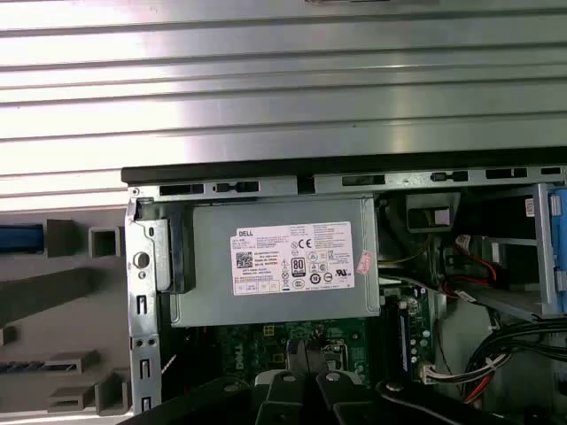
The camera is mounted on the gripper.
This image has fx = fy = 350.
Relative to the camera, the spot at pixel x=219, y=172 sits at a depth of 21.1 centimeters.
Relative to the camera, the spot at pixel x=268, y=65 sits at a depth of 38.5 centimeters.
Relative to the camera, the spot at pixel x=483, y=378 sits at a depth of 31.4 centimeters.
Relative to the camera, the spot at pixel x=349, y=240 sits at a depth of 22.5 centimeters.
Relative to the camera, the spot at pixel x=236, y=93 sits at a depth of 38.3 centimeters.
